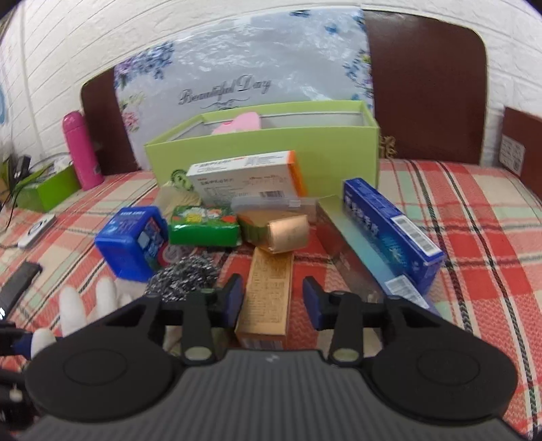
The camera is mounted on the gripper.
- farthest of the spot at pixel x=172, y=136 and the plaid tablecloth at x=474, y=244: The spot at pixel x=172, y=136.
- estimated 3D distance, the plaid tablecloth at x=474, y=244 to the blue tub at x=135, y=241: 12.3 in.
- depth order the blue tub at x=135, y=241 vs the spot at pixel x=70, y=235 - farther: The spot at pixel x=70, y=235.
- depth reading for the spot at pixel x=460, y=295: 5.9 in.
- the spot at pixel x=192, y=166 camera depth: 10.1 in.
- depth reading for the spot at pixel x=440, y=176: 11.2 in.
